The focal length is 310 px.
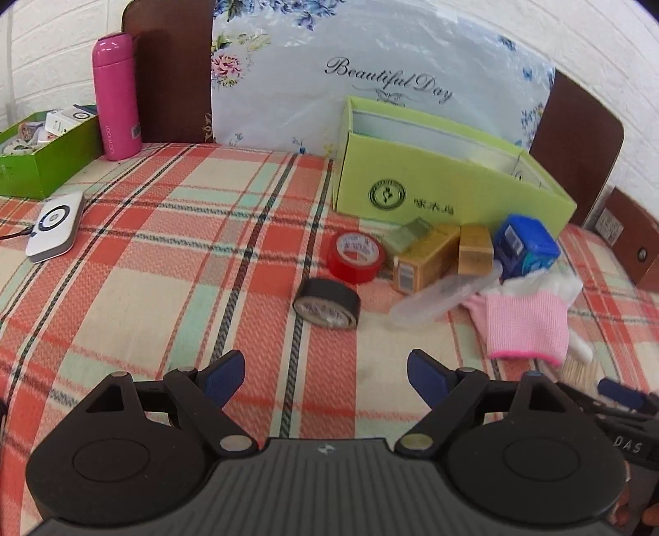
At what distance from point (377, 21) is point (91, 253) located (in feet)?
1.323

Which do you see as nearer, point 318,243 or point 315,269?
point 315,269

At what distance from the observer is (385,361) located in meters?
0.199

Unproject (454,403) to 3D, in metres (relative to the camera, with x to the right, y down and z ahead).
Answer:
(0.037, 0.035, 0.077)

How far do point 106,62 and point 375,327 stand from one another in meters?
0.451

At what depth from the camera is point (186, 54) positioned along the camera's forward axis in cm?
30.3

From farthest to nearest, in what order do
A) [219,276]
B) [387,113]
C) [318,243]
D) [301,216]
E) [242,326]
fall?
[387,113], [301,216], [318,243], [219,276], [242,326]

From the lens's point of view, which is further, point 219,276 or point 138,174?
point 138,174

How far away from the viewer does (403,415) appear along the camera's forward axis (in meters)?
0.172

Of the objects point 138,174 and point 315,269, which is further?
point 138,174

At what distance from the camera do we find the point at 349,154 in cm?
25.3

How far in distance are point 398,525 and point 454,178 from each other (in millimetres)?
280

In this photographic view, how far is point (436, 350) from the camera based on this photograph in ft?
0.685

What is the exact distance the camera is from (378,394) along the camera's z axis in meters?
0.181

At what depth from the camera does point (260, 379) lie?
0.177m

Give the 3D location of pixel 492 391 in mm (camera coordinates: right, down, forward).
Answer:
(54, 36, 84)

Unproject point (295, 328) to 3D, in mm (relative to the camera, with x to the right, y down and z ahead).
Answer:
(-20, 34, 207)

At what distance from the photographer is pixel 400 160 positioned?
0.823 feet

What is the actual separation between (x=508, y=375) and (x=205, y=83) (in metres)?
0.481

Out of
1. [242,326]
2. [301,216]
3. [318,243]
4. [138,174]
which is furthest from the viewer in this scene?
[138,174]

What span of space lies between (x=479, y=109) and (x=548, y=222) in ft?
0.607

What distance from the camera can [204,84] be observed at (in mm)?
337

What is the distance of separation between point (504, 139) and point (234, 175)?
1.246 feet
